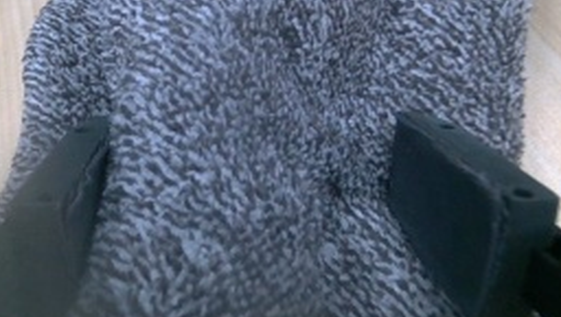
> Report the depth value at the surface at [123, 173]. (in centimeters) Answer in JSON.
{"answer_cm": 8.0}
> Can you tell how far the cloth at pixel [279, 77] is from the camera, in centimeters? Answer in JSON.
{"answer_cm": 9.4}
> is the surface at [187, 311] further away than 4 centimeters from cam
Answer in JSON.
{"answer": true}
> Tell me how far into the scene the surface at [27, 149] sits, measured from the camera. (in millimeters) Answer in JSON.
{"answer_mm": 93}
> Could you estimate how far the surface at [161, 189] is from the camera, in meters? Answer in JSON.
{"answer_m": 0.078}
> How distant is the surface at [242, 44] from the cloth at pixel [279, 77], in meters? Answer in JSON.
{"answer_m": 0.010}
